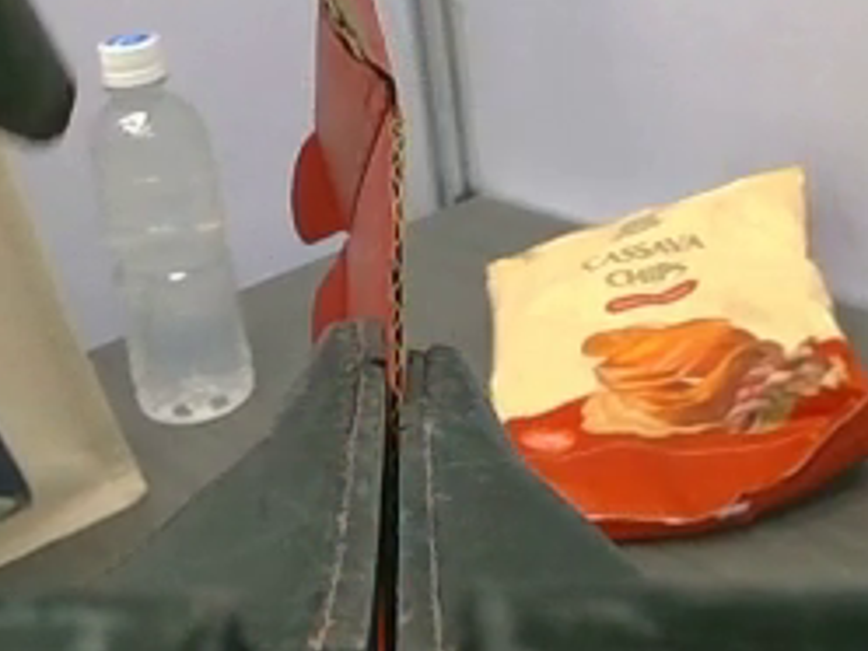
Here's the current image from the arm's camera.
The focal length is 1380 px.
the bottle at [152, 148] longest visible dimension: 21 cm
the bottle at [152, 148] est. width: 6 cm
sensor-to-snack bag at [680, 379] distance: 67 cm
